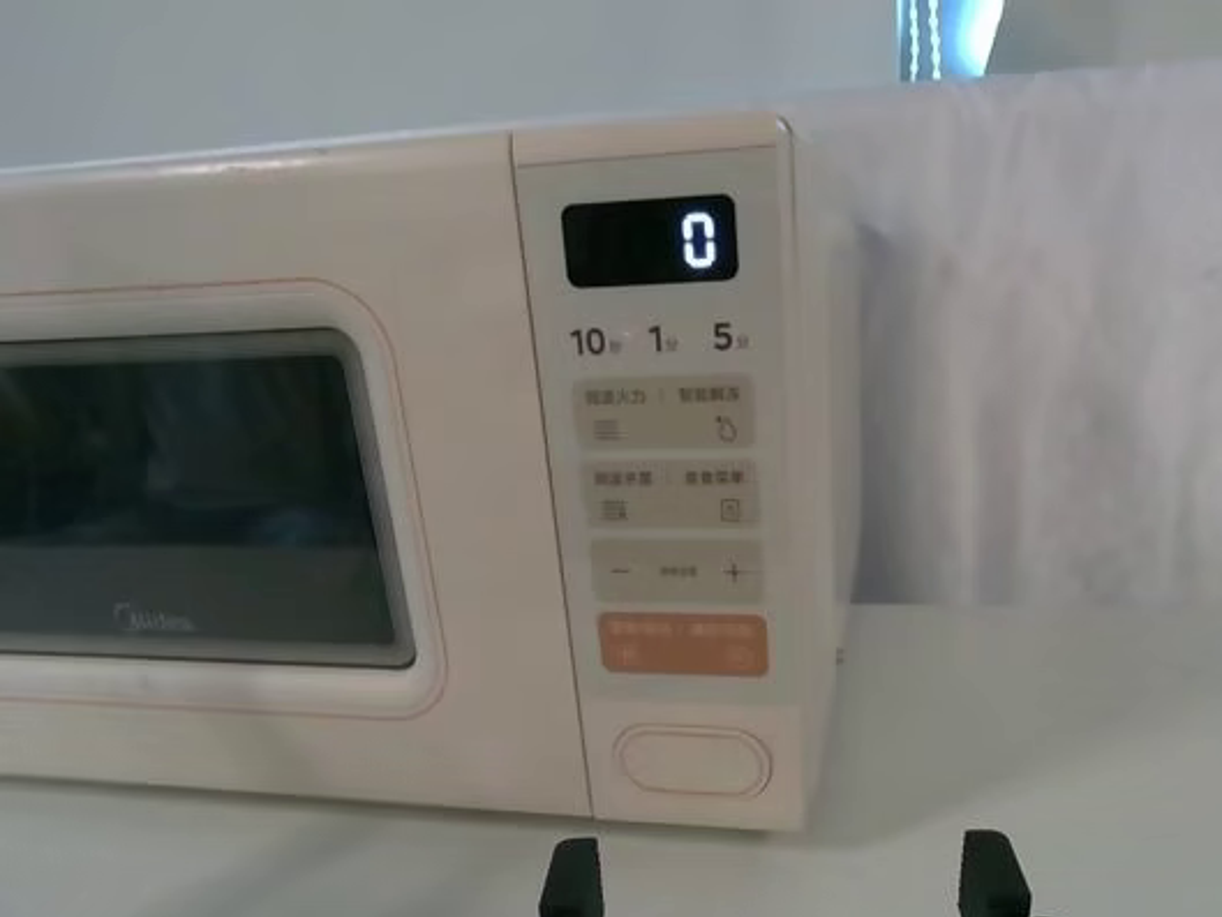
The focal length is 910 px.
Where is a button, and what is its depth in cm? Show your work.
Location: (664, 756)
Endpoints: (614, 755), (769, 765)
Size in pixels = √((769 − 614)² + (765 − 755)²) = 155 px
Physical size ≈ 5.6 cm
Depth = focal length × physical size ÷ size in pixels = 910 × 5.6 ÷ 155 = 32.9 cm
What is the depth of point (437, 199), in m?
0.272
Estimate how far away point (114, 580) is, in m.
0.355
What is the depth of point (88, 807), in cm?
38.7
